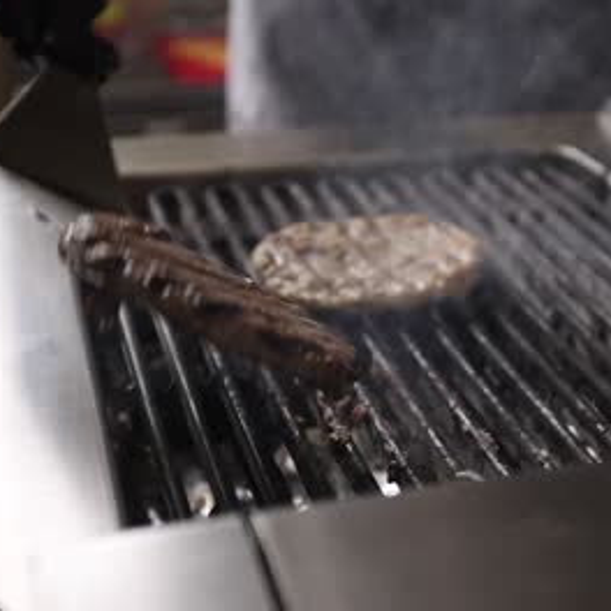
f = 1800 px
What is the longest dimension of the ground beef patty at 369,262? Roughly is fine. Don't use digits. One hundred fifteen millimetres
Range to the ground beef patty at 369,262? Roughly is fine. Don't use digits. Nine hundred sixteen millimetres
